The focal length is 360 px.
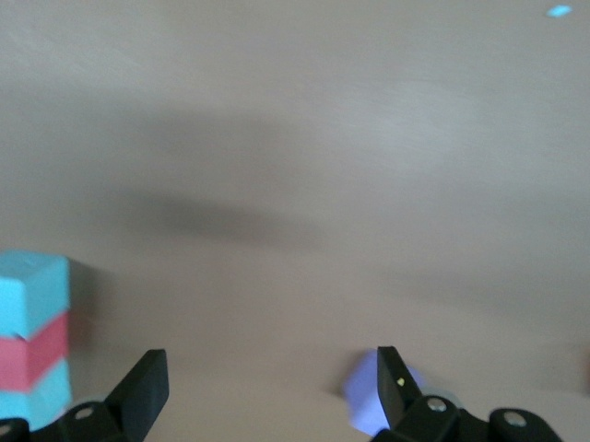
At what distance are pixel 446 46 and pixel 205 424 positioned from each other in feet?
1.559

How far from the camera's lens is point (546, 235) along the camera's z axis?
1.168 ft

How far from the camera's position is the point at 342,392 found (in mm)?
405

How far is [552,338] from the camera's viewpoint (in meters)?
0.386

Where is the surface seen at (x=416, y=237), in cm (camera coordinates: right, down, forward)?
(12.0, 1.5, 35.8)

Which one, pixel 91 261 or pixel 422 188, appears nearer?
pixel 422 188

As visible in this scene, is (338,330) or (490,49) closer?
(490,49)

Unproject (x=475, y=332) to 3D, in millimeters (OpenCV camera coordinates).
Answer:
(194, 120, 385)

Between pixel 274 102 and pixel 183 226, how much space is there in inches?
5.93

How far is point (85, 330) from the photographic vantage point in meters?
0.390

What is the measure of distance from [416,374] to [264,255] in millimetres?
214

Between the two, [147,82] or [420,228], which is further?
[420,228]

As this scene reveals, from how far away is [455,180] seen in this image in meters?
0.343

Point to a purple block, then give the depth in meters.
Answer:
[369,405], 0.347 meters

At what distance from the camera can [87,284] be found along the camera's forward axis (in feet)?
1.232

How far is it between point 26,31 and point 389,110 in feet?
1.089

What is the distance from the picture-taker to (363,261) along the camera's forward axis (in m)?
0.365

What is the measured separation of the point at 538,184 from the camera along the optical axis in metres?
0.343
